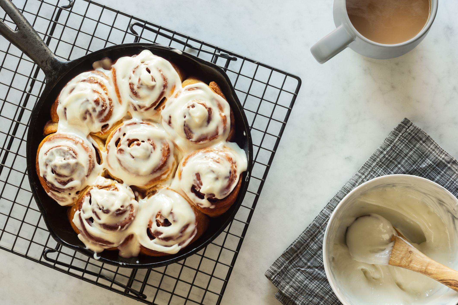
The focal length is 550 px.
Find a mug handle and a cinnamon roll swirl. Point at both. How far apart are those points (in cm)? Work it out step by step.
Mug handle: at (331, 44), depth: about 61.5 cm
Cinnamon roll swirl: at (104, 216), depth: about 57.5 cm
Gap in the image plane: about 30.8 cm
Depth gap = 61.5 - 57.5 = 4.0 cm
Total distance = sqrt(gap in the image plane^2 + depth gap^2) = sqrt(30.8^2 + 4.0^2) = 31.1 cm
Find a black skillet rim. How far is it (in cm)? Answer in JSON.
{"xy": [187, 249], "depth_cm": 60.6}
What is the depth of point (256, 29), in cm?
70.5
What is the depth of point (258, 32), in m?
0.705
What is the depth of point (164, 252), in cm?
59.4
